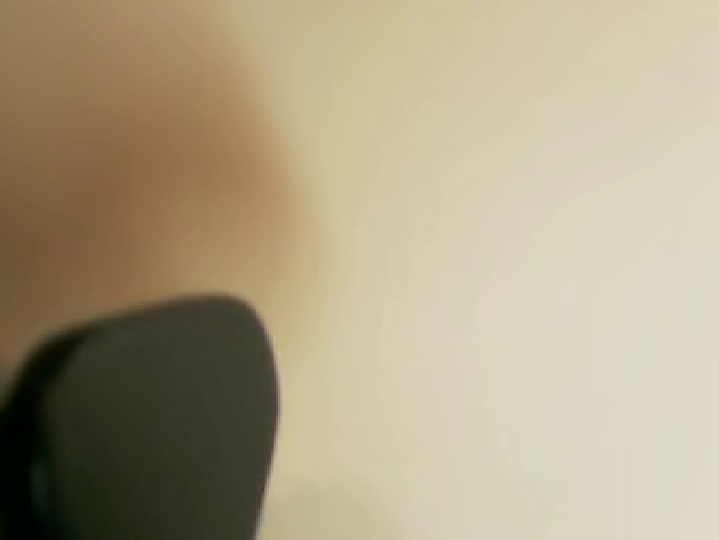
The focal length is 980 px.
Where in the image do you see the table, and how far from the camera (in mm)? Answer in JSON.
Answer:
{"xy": [624, 296], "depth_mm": 258}

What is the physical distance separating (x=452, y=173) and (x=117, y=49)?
8.5 centimetres

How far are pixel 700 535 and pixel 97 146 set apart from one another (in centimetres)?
17.3

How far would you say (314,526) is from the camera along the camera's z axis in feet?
0.759

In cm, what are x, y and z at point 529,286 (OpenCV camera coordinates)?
(4.4, 0.4, 25.9)

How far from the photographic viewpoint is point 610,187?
272 millimetres

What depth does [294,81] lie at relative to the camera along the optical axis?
280 millimetres

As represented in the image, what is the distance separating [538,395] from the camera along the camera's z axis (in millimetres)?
246

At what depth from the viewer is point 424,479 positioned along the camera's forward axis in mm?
236

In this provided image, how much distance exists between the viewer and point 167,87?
27.7 centimetres

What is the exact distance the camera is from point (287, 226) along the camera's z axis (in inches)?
10.40

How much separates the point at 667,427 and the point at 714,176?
0.079 metres

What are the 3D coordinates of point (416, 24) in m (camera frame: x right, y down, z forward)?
(0.018, -0.067, 0.290)

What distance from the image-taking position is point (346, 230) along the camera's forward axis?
26.3cm
